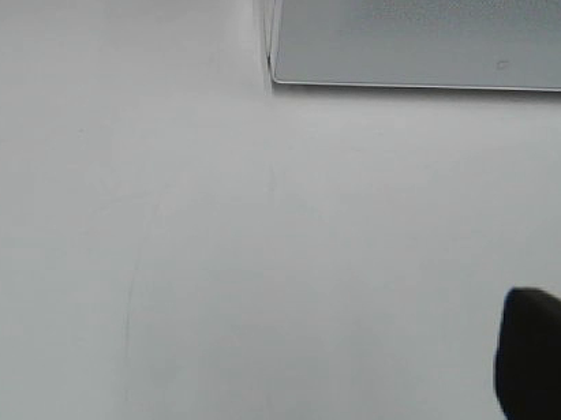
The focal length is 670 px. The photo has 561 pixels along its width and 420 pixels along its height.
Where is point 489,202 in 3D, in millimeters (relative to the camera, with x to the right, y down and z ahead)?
(146, -5, 485)

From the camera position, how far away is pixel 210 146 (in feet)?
1.62

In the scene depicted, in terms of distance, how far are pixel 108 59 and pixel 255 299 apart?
0.26 m

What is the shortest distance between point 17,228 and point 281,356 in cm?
19.0

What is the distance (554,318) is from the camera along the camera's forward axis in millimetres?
110

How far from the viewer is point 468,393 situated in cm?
39.1

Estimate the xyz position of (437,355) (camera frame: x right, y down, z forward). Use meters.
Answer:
(0.092, 0.085, 0.404)

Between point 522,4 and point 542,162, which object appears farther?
point 542,162

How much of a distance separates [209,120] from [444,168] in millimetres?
178

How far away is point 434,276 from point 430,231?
0.04 meters

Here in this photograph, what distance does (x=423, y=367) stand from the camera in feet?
1.31

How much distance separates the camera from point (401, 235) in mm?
458

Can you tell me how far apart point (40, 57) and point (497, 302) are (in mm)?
391

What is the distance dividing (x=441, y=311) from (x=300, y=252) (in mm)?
94

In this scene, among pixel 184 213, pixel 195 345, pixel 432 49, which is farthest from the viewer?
pixel 432 49

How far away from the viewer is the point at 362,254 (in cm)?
44.4

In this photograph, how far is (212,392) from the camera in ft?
1.23

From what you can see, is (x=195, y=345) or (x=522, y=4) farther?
(x=522, y=4)

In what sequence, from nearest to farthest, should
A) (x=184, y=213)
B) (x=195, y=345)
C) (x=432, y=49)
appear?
(x=195, y=345) → (x=184, y=213) → (x=432, y=49)

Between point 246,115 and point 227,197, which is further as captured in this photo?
point 246,115

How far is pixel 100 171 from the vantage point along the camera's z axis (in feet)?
1.53

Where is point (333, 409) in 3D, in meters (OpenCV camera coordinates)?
(0.029, 0.110, 0.375)

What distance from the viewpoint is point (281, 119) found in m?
0.52
